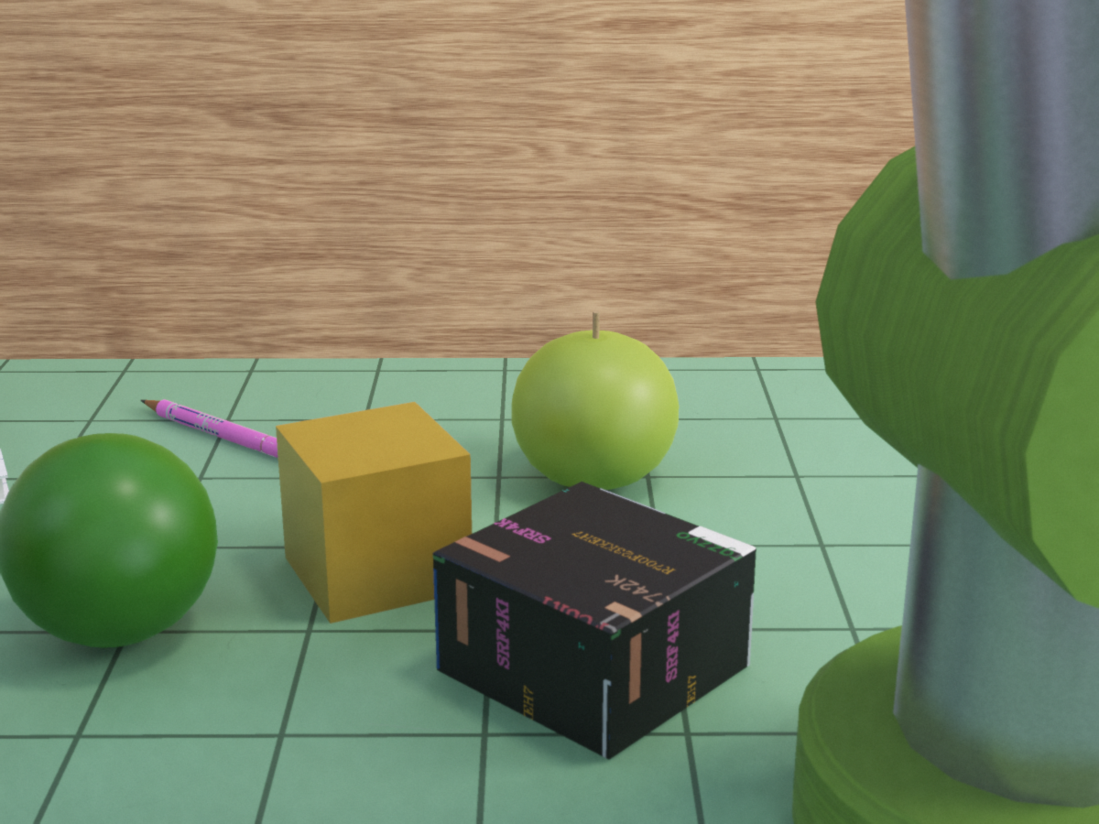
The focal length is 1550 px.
From the box @ (593, 614) to the surface at (448, 453) it is 101 millimetres.
From the block @ (371, 506) to the ball @ (106, 539) it is 84 millimetres.
Seen from the camera, the block @ (371, 506) lies at a depth of 496 millimetres.
The range from the camera to the box @ (593, 614) is 426 millimetres.
Going straight from the surface at (952, 496) to the surface at (636, 671) covers 118 millimetres.
Judging by eye, the ball @ (106, 539) is 454 millimetres from the camera.
Measured from the camera, the closer of the surface at (952, 496) and the surface at (51, 588) is the surface at (952, 496).
